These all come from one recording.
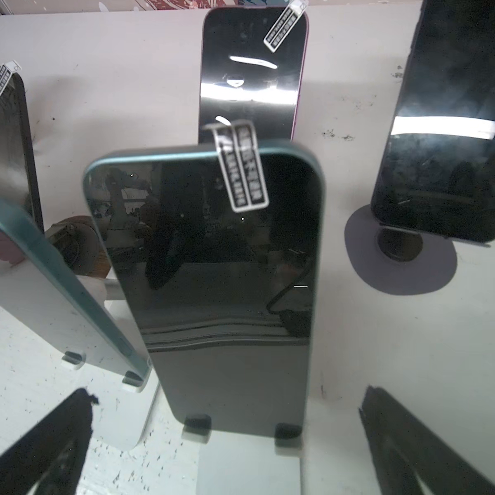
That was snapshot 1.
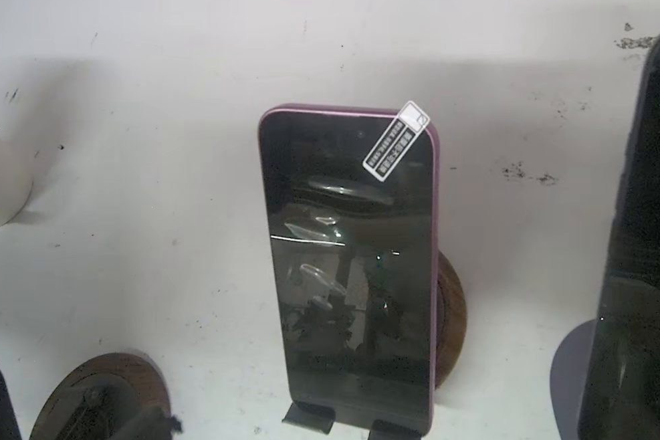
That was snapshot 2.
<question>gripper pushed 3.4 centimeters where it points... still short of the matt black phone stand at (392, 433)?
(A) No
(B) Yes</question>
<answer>B</answer>
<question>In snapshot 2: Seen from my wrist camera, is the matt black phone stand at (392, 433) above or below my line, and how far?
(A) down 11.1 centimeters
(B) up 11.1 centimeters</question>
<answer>A</answer>
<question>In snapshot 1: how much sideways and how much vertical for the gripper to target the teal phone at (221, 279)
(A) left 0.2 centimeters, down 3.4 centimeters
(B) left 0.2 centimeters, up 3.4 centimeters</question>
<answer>B</answer>
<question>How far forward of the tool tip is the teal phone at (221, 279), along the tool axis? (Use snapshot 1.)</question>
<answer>1.8 centimeters</answer>
